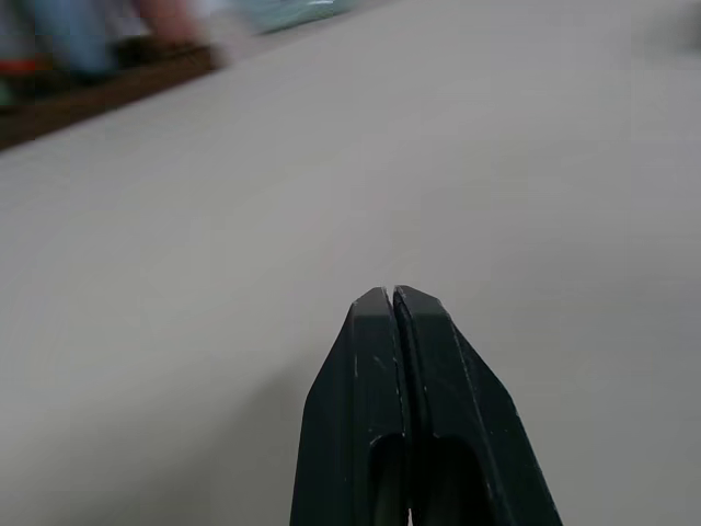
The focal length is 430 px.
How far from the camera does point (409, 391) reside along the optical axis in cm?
6.6

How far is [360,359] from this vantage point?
0.223 feet

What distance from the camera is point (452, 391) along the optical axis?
0.207ft

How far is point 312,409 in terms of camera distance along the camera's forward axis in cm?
6.4

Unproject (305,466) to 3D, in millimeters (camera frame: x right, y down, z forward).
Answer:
(-6, 27, 57)

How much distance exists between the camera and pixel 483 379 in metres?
0.066

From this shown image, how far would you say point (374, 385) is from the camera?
0.064 m

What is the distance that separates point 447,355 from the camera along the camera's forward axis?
0.068 metres

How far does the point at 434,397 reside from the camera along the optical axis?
0.204 feet

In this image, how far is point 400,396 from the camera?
0.064 m

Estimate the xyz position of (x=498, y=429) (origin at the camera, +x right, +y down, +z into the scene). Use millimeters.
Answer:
(20, 23, 60)
